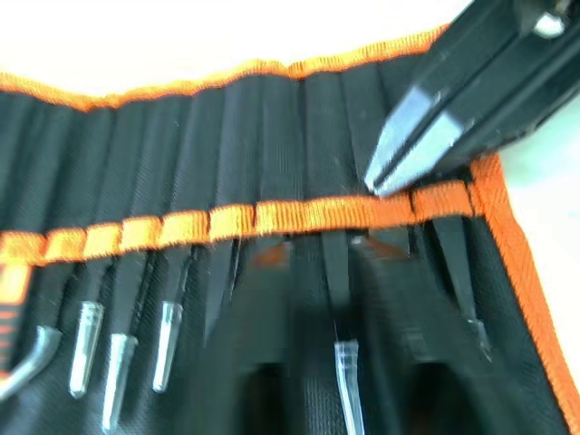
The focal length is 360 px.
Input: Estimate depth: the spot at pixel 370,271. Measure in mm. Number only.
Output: 81
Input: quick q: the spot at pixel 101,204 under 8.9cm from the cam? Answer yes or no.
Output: no
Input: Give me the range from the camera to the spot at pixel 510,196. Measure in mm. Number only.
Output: 108
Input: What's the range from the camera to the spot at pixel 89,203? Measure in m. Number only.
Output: 0.125
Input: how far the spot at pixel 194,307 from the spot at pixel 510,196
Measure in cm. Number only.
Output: 10.2
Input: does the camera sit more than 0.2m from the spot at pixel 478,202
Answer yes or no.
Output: no
